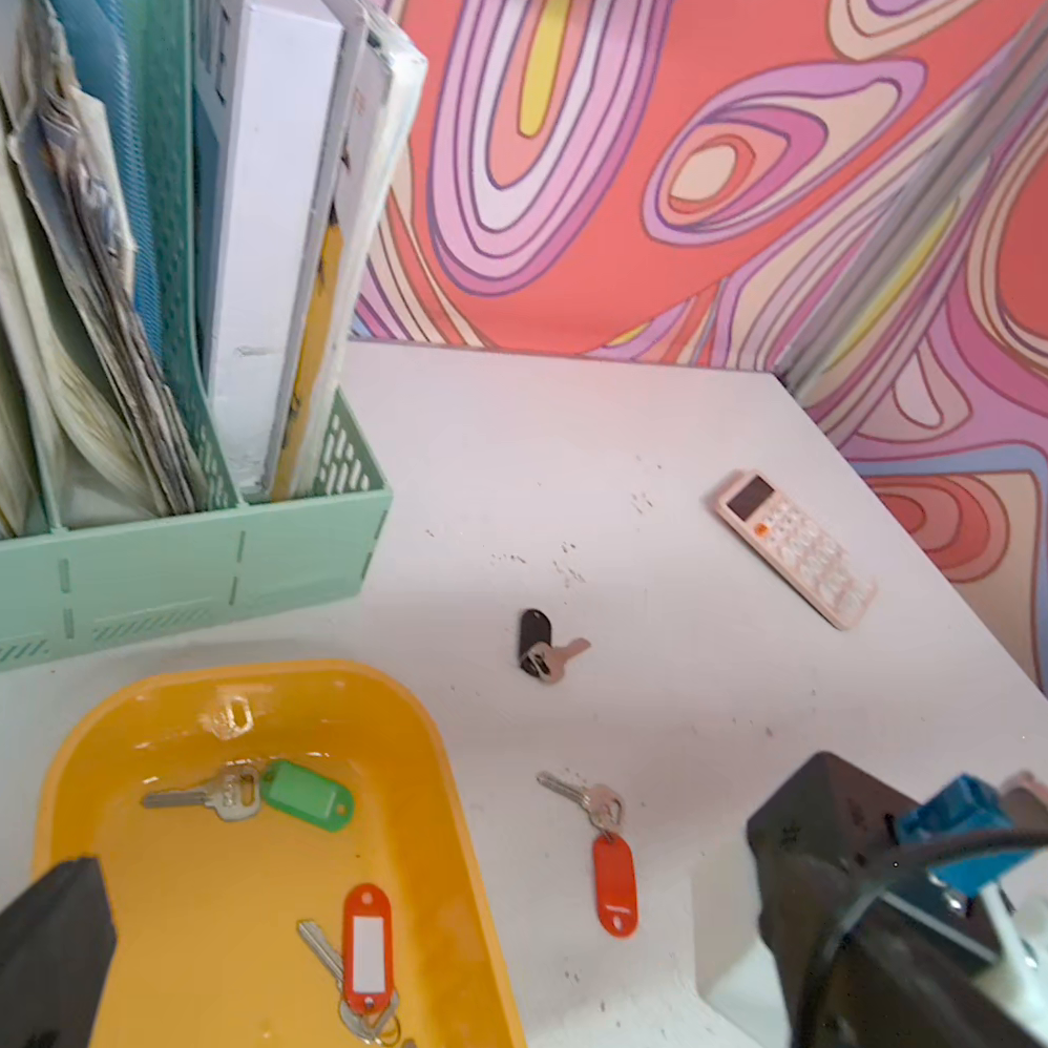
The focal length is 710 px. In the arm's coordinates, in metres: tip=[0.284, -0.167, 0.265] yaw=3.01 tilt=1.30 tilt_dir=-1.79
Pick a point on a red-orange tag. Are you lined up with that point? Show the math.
Red-orange tag: pixel (608, 850)
Going straight down, the gripper lands: below the picture
Gap right in the picture ~ 0.177 m
Gap up in the picture ~ 0.125 m
Picture right, in the arm's axes = (cos(yaw), sin(yaw)) = (cos(3.01), sin(3.01)) = (-0.991, 0.131)
Picture up, in the arm's axes = (-sin(yaw), cos(yaw)) = (-0.131, -0.991)
Move = gap right * picture right + gap up * picture up = 0.177 * (-0.991, 0.131) + 0.125 * (-0.131, -0.991) = (-0.192, -0.101) m
Target = tip + move = (0.284, -0.167) + (-0.192, -0.101) = (0.092, -0.268) m
Length of the move = sqrt((-0.192)**2 + (-0.101)**2) = 0.217 m
Lined up (within 0.02 m)? 0.217 >= 0.02, so no
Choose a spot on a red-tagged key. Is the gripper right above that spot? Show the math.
Red-tagged key: pixel (370, 916)
Going straight down, the gripper lands: below the picture
Gap right in the picture ~ 0.046 m
Gap up in the picture ~ 0.081 m
Picture right, in the arm's axes = (cos(yaw), sin(yaw)) = (cos(3.01), sin(3.01)) = (-0.991, 0.131)
Picture up, in the arm's axes = (-sin(yaw), cos(yaw)) = (-0.131, -0.991)
Move = gap right * picture right + gap up * picture up = 0.046 * (-0.991, 0.131) + 0.081 * (-0.131, -0.991) = (-0.056, -0.074) m
Target = tip + move = (0.284, -0.167) + (-0.056, -0.074) = (0.228, -0.241) m
Length of the move = sqrt((-0.056)**2 + (-0.074)**2) = 0.093 m
Lined up (within 0.02 m)? 0.093 >= 0.02, so no
